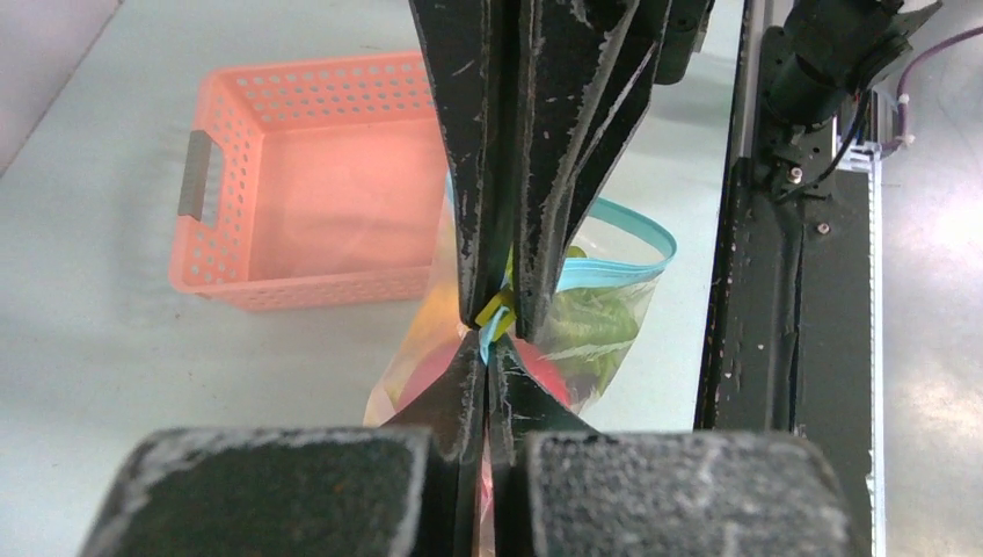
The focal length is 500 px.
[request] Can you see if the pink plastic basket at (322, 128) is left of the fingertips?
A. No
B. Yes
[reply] B.
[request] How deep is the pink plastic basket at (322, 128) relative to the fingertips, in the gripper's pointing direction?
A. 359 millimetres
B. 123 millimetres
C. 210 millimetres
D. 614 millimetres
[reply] A.
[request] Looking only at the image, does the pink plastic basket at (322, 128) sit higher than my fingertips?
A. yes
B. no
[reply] A.
